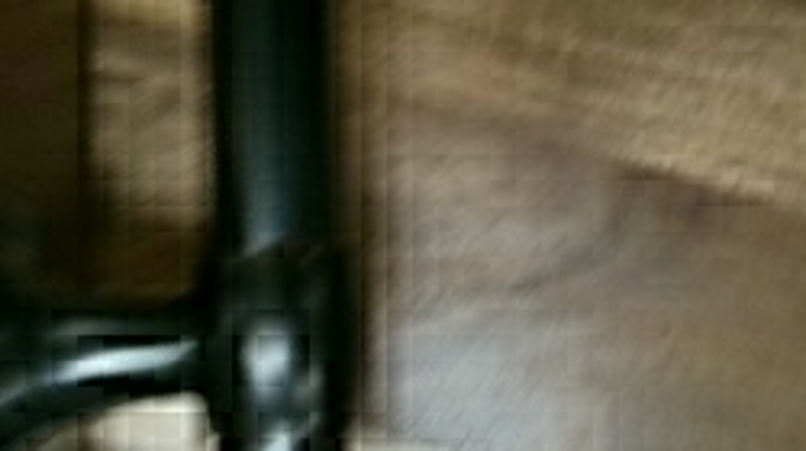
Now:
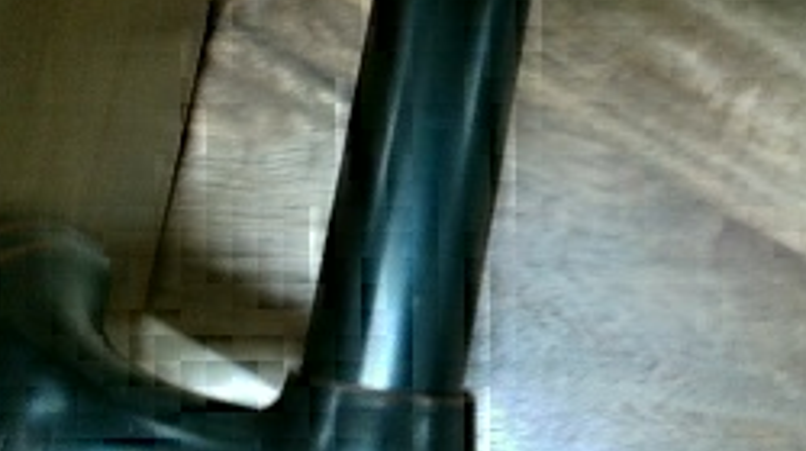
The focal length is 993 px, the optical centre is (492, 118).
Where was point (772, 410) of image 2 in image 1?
[460, 241]
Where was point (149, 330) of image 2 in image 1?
out of view
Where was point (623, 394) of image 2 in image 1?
hidden
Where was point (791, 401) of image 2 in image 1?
[474, 229]
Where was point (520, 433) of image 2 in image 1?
hidden
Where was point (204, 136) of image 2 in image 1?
out of view
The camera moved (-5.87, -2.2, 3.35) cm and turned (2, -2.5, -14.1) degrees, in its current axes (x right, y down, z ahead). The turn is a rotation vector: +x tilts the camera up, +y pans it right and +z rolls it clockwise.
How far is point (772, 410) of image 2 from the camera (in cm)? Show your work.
In image 1: (460, 241)
Lens distortion: small
With the camera's turn undone = (460, 241) rotated by (-2, 2.5, 14.1) degrees = (469, 270)
Shift in x = 469 - 772 = -303 px
Pixels from centre = 469 - 492 = -23 px
Depth = (focal length × move right - pixels from centre × move ahead) / shift = (993 × (-5.87) - (-23) × 3.35) / (-303) = (-5828.91 - (-77.05)) / (-303) = -5751.86 / (-303) = 19.0 cm
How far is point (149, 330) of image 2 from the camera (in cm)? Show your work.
In image 1: out of view, so can't triangulate
Depth ≈ 19.1 cm
